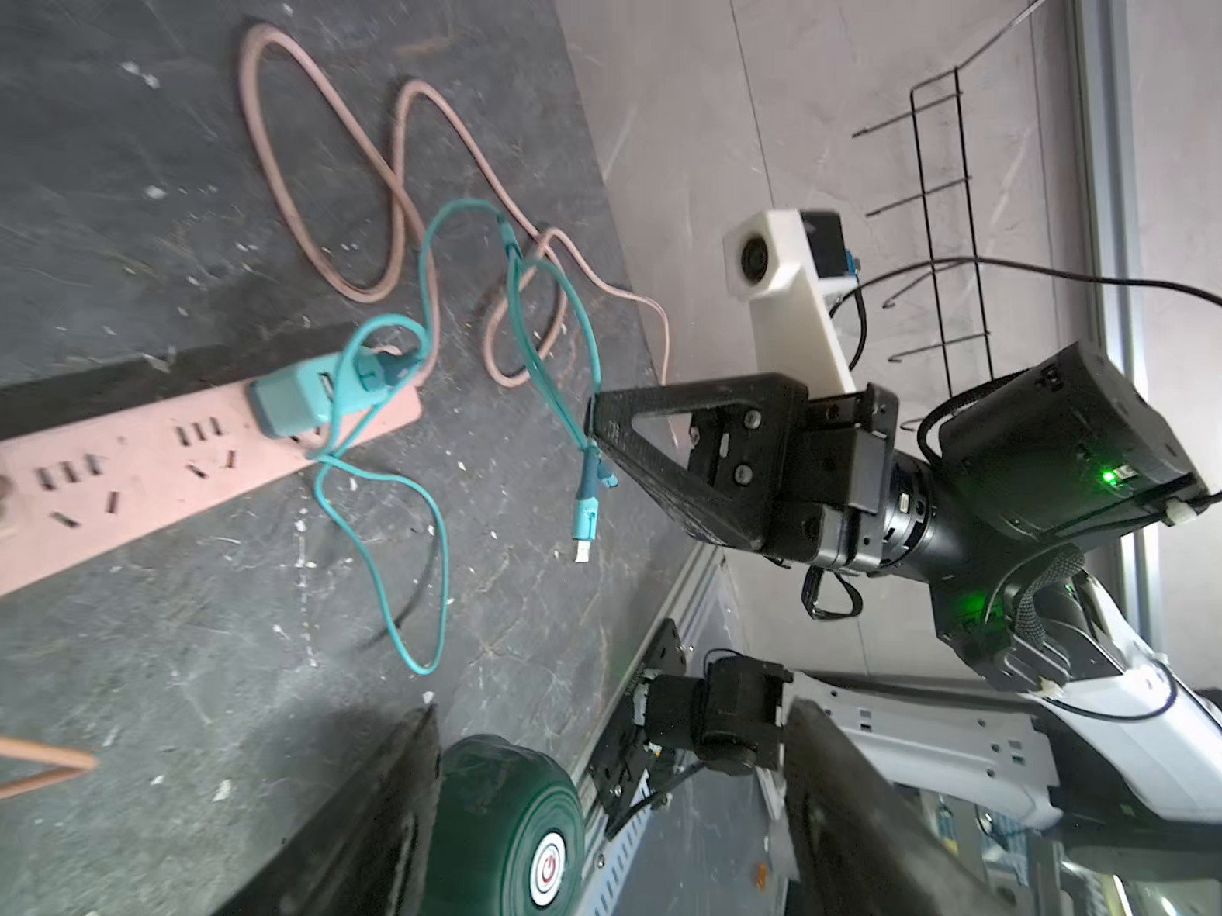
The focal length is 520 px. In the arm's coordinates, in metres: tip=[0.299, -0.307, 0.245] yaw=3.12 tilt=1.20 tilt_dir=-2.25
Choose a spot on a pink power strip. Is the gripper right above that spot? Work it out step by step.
Pink power strip: at (113, 476)
Where the gripper would land: (135, 693)
Error right in the picture: about -0.034 m
Error up in the picture: about 0.072 m
Picture right, in the arm's axes = (cos(yaw), sin(yaw)) = (cos(3.12), sin(3.12)) = (-1.000, 0.022)
Picture up, in the arm's axes = (-sin(yaw), cos(yaw)) = (-0.022, -1.000)
Move = error right * picture right + error up * picture up = -0.034 * (-1.000, 0.022) + 0.072 * (-0.022, -1.000) = (0.032, -0.073) m
New position = tip + move = (0.299, -0.307) + (0.032, -0.073) = (0.331, -0.380) m
Distance to move = sqrt(0.032^2 + (-0.073)^2) = 0.080 m
Lined up (within 0.02 m)? 0.080 >= 0.02, so no
